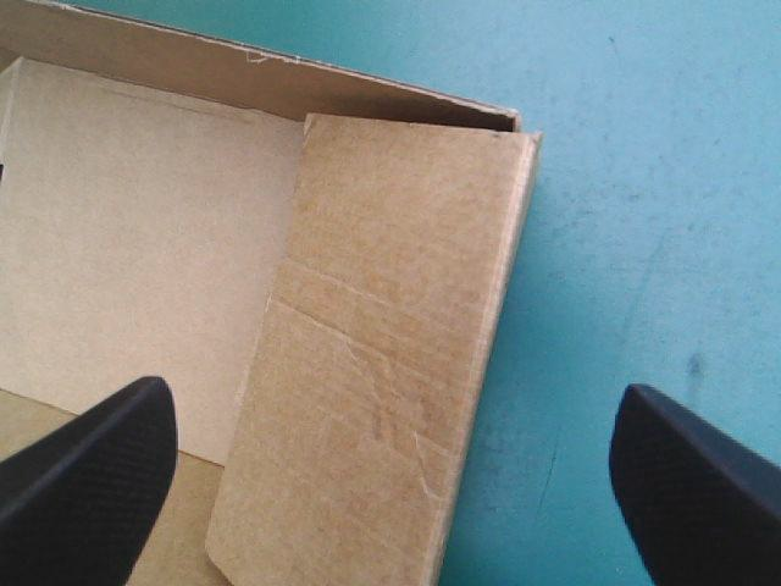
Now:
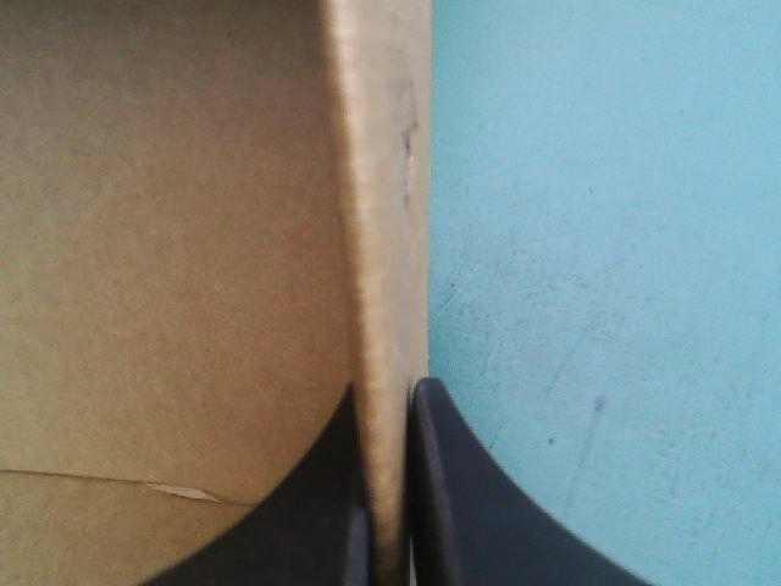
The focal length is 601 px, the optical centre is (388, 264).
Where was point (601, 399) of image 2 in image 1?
[695, 358]
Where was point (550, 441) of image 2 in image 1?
hidden
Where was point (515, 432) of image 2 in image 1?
[580, 435]
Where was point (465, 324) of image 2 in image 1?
hidden
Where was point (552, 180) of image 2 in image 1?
[547, 40]
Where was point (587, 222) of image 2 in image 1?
[618, 93]
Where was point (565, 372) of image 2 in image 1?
[634, 334]
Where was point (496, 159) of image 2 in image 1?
[453, 34]
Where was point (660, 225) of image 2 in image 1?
[738, 62]
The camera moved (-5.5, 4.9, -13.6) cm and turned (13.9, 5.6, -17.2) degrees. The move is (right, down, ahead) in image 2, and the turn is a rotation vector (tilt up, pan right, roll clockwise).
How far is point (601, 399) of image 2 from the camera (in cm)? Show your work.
Same point in image 1: (695, 358)
Lens distortion: small
Corrected for the turn = (695, 358) rotated by (-13.9, -5.6, 17.2) degrees = (583, 592)
Shift in y = 592 - 399 = 193 px
Pixels from centre = 592 - 264 = 328 px
Depth = (focal length * move down - pixels from centre * move ahead) / shift = (601 * 4.9 - 328 * (-13.6)) / 193 = (2944.9 - (-4460.8)) / 193 = 7405.7 / 193 = 38.4 cm
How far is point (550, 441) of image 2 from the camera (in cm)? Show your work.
Same point in image 1: hidden, so can't triangulate
Depth ≈ 37.6 cm
